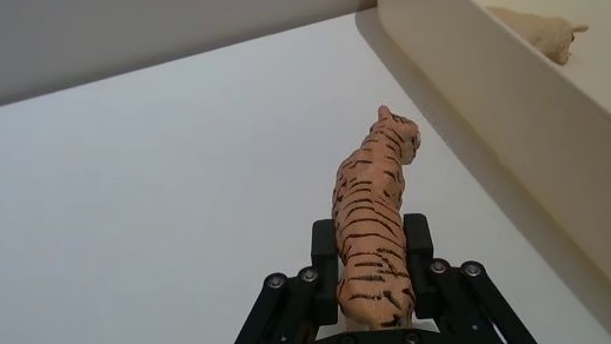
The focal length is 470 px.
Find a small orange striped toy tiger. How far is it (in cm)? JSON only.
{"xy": [376, 293], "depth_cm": 14.3}
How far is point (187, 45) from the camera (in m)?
0.304
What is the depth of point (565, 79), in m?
0.169
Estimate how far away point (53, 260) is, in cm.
19.2
